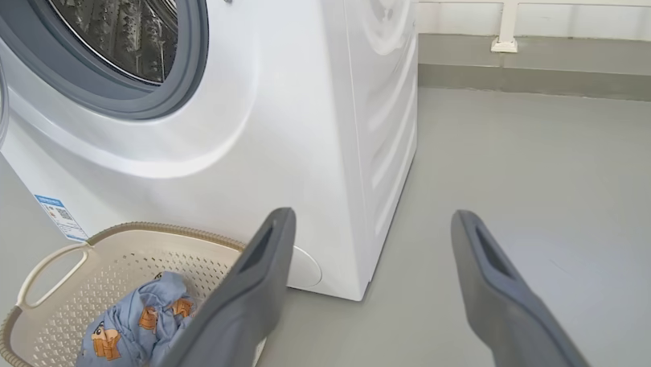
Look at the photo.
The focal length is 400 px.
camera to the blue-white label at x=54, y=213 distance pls Somewhere near 0.726 m.
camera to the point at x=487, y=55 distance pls Somewhere near 1.043 m.
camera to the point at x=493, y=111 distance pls Somewhere near 0.970 m.
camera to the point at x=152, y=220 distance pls Somewhere near 0.622 m.
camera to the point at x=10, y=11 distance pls Somewhere near 0.488 m.
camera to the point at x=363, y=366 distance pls Somewhere near 0.526 m.
